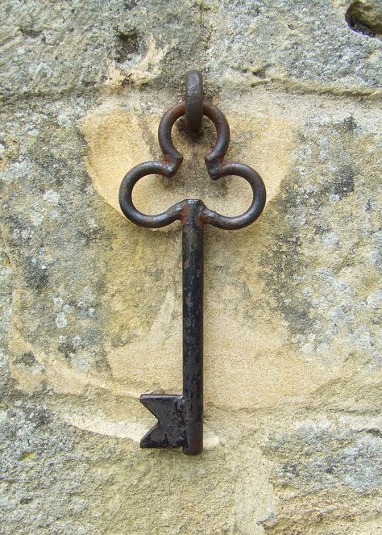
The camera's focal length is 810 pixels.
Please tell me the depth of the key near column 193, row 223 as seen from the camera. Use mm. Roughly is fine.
683

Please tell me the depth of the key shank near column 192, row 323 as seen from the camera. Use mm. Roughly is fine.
686

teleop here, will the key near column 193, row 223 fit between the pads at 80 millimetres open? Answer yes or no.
no

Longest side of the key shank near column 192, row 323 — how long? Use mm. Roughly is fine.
216

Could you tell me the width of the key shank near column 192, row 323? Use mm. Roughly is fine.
14

